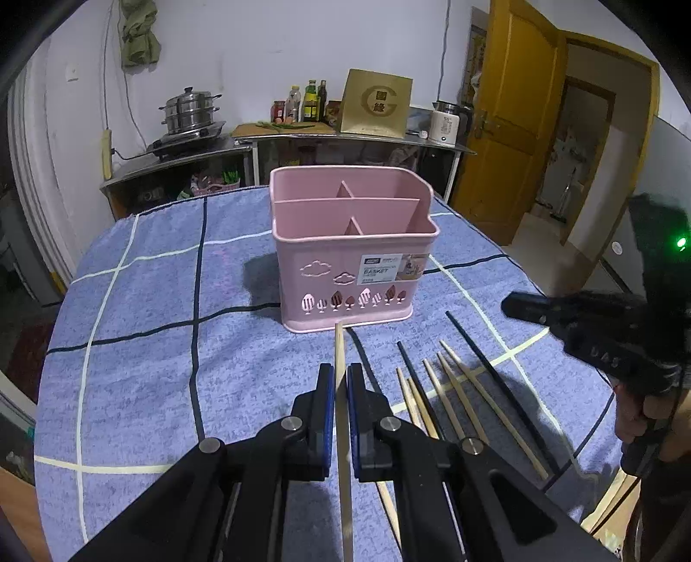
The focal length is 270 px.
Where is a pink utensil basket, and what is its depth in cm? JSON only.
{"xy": [352, 255], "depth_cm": 21.9}
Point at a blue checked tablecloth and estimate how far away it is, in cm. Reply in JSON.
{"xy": [143, 346], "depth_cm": 22.8}
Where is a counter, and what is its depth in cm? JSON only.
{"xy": [302, 134], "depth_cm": 91.9}
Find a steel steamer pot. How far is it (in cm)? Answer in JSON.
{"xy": [190, 113], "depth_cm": 79.9}
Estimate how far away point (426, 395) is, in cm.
22.5
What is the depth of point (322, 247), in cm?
20.7
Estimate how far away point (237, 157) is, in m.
0.959
